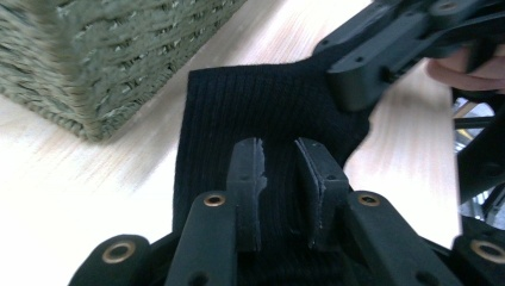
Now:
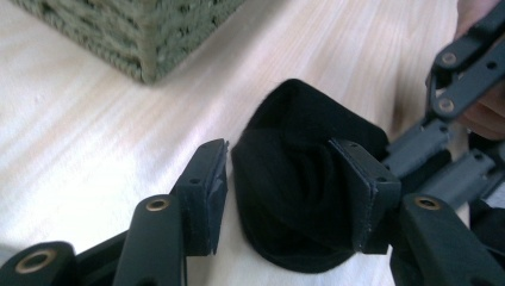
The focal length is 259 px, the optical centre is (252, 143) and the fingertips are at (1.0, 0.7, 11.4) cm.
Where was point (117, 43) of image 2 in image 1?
[55, 107]
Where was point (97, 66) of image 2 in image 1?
[41, 126]
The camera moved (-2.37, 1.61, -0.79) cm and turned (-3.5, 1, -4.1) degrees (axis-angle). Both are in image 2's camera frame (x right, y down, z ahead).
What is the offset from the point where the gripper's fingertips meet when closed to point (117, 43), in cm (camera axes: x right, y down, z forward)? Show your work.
Same point in image 1: (55, 107)
Lens distortion: small
Without the rotation = (55, 107) rotated by (3.5, -1, 4.1) degrees = (49, 76)
Shift in x = 49 - 117 = -68 px
Pixels from centre = 49 - 252 = -203 px
Depth = (focal length * move right - pixels from centre * move ahead) / shift = (259 * (-2.37) - (-203) * (-0.79)) / (-68) = (-613.83 - 160.37) / (-68) = -774.2 / (-68) = 11.4 cm
Right of the camera = (x - centre x) * depth / focal length = (117 - 252) * 11.4 / 259 = -5.9 cm
Down from the camera = (y - centre y) * depth / focal length = (43 - 143) * 11.4 / 259 = -4.4 cm
Offset = (right, down, depth) - fingertips = (-5.9, -4.4, 11.4) - (1.0, 0.7, 11.4) = (-6.9, -5.1, 0.0) cm
Would the fingertips close on that exact spot? no
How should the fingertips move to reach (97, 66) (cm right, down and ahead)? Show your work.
Same point in image 1: (41, 126)
Lens distortion: small
Without the rotation = (41, 126) rotated by (3.5, -1, 4.1) degrees = (34, 94)
Shift in x = 34 - 97 = -63 px
Pixels from centre = 34 - 252 = -218 px
Depth = (focal length * move right - pixels from centre * move ahead) / shift = (259 * (-2.37) - (-218) * (-0.79)) / (-63) = (-613.83 - 172.22) / (-63) = -786.05 / (-63) = 12.5 cm
Right of the camera = (x - centre x) * depth / focal length = (97 - 252) * 12.5 / 259 = -7.5 cm
Down from the camera = (y - centre y) * depth / focal length = (66 - 143) * 12.5 / 259 = -3.7 cm
Offset = (right, down, depth) - fingertips = (-7.5, -3.7, 12.5) - (1.0, 0.7, 11.4) = (-8.5, -4.4, 1.1) cm
Would the fingertips close on that exact spot? no
